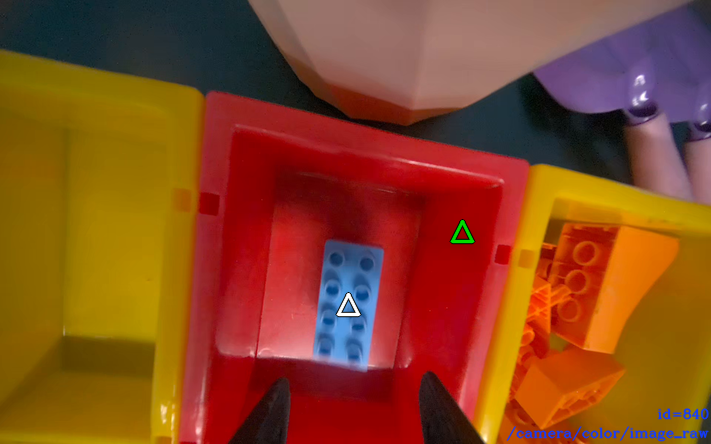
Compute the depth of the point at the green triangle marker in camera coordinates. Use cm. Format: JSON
{"result_cm": 12.0}
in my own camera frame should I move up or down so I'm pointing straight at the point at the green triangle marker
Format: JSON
{"result": "up"}
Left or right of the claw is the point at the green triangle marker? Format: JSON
{"result": "right"}
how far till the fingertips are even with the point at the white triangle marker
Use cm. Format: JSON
{"result_cm": 4.3}
